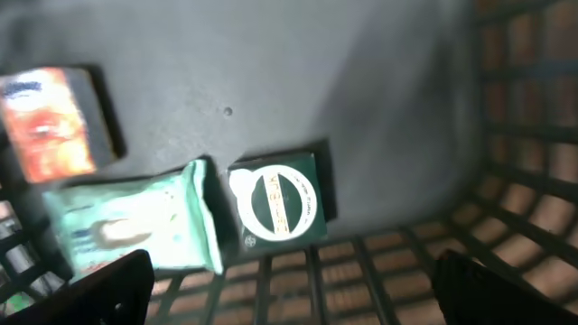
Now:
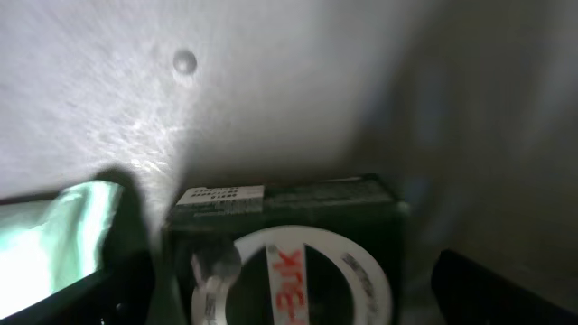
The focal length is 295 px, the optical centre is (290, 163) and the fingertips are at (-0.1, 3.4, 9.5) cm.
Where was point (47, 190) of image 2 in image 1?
[177, 168]
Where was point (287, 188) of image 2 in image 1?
[271, 155]
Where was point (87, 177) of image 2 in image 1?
[193, 159]
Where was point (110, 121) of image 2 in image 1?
[200, 138]
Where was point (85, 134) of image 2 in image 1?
[191, 144]
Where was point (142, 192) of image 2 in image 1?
[214, 166]
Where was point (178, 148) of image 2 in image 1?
[227, 146]
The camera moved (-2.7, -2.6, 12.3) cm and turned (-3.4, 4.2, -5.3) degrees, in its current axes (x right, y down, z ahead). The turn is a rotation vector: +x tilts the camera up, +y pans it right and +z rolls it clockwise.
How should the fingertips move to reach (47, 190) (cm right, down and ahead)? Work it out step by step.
Match in image 1: (177, 168)
Lens distortion: small
Without the rotation = (177, 168) rotated by (3.4, -4.2, 5.3) degrees = (152, 139)
Shift in x = 152 − 47 = 105 px
Pixels from centre = 152 − 290 = -138 px
Depth = (focal length × move right − pixels from centre × move ahead) / shift = (295 × (-2.7) − (-138) × 12.3) / 105 = (-796.5 − (-1697.4)) / 105 = 900.9 / 105 = 8.6 cm
Right of the camera = (x − centre x) × depth / focal length = (47 − 290) × 8.6 / 295 = -7.1 cm
Down from the camera = (y − centre y) × depth / focal length = (190 − 163) × 8.6 / 295 = 0.8 cm
Offset = (right, down, depth) − fingertips = (-7.1, 0.8, 8.6) − (-0.1, 3.4, 9.5) = (-7.0, -2.6, -0.9) cm
Would closing now pinch that exact spot? no
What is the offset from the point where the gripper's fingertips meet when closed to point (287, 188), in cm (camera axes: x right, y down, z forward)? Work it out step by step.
Match in image 1: (271, 155)
Lens distortion: small
Without the rotation = (271, 155) rotated by (3.4, -4.2, 5.3) degrees = (251, 135)
Shift in y = 135 − 188 = -53 px
Pixels from centre = 135 − 163 = -28 px
Depth = (focal length × move down − pixels from centre × move ahead) / shift = (295 × (-2.6) − (-28) × 12.3) / (-53) = (-767 − (-344.4)) / (-53) = -422.6 / (-53) = 8.0 cm
Right of the camera = (x − centre x) × depth / focal length = (287 − 290) × 8.0 / 295 = -0.1 cm
Down from the camera = (y − centre y) × depth / focal length = (188 − 163) × 8.0 / 295 = 0.7 cm
Offset = (right, down, depth) − fingertips = (-0.1, 0.7, 8.0) − (-0.1, 3.4, 9.5) = (0.0, -2.7, -1.5) cm
Would closing now pinch that exact spot? no
